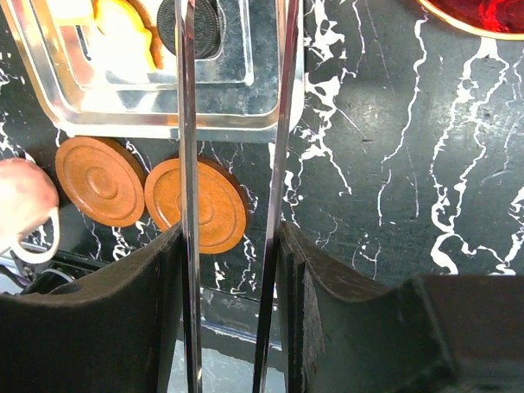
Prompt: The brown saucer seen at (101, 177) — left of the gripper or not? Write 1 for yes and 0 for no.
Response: 1

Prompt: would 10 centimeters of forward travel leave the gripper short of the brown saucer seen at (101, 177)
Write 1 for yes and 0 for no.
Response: 1

